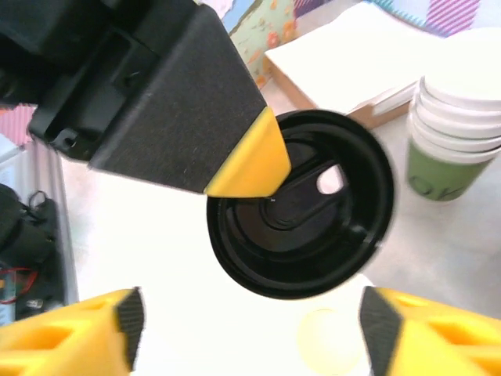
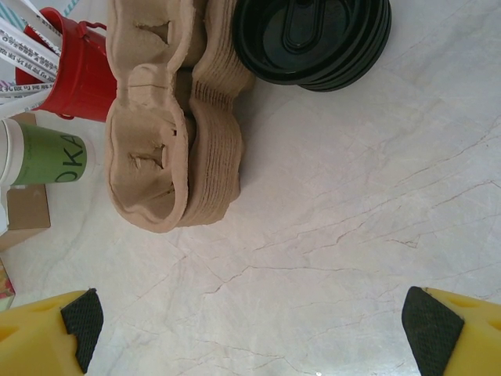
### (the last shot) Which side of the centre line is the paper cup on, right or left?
left

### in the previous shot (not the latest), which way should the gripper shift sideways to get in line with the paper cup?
right

